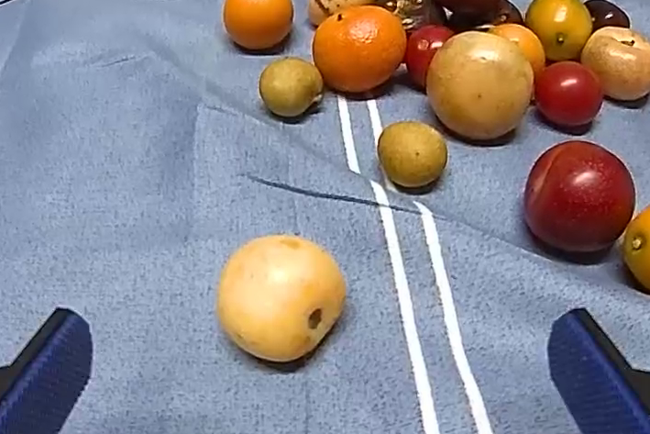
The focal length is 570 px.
The pale yellow fruit at pixel (282,291) stays where it is. Does the small round yellow-green fruit at pixel (410,150) need to be moved left or right to reach it? left
Should the orange at pixel (359,47) go down or up in the frame in order to reach the small round yellow-green fruit at pixel (410,150)? down
Does the pale yellow fruit at pixel (282,291) have a width smaller than 8 cm? yes
In this gripper camera view, is the orange at pixel (359,47) too wide to fit between fingers that open to 10 cm? no
From where the camera sits, is the orange at pixel (359,47) farther or closer than the pale yellow fruit at pixel (282,291)? farther
To bring the small round yellow-green fruit at pixel (410,150) over to the pale yellow fruit at pixel (282,291), does the robot need to move it down or up in the image? down
